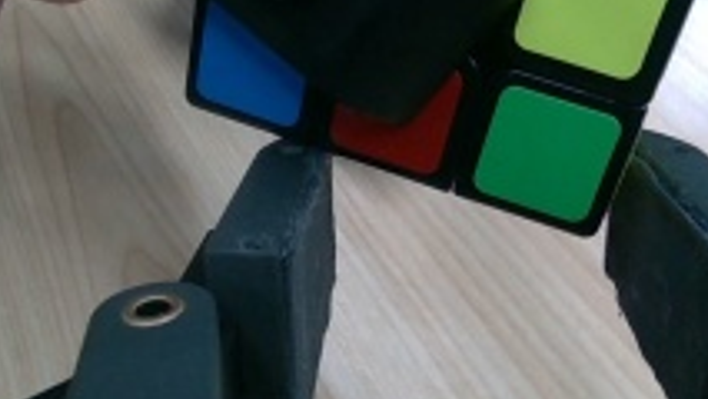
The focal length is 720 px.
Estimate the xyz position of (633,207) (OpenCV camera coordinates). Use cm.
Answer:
(3.7, 0.1, 9.2)

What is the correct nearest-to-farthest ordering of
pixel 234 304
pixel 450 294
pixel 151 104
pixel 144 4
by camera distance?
pixel 234 304 → pixel 450 294 → pixel 151 104 → pixel 144 4

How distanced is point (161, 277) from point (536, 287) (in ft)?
0.343

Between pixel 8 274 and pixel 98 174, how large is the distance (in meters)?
0.037

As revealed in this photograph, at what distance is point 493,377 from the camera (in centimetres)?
18.7

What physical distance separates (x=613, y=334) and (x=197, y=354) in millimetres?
168

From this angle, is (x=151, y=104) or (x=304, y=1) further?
(x=151, y=104)

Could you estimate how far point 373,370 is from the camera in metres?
0.182

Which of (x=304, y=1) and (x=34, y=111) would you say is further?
(x=34, y=111)

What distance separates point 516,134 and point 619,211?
0.018 meters

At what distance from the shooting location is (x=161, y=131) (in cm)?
22.1

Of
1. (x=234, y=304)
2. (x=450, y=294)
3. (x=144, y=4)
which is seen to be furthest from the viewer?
(x=144, y=4)

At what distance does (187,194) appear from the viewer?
207mm

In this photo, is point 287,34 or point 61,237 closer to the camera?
point 287,34

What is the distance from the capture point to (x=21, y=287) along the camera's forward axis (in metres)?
0.177

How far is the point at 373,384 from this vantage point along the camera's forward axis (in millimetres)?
179

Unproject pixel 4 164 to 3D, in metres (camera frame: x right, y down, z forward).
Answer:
(-0.093, -0.010, 0.201)

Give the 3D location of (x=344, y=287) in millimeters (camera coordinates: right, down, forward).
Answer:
(-2, 23, 197)

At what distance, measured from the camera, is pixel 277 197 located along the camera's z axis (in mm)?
82

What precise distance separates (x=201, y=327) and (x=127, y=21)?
0.209 metres

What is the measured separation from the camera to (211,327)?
68mm

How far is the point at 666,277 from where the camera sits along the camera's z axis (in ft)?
0.274
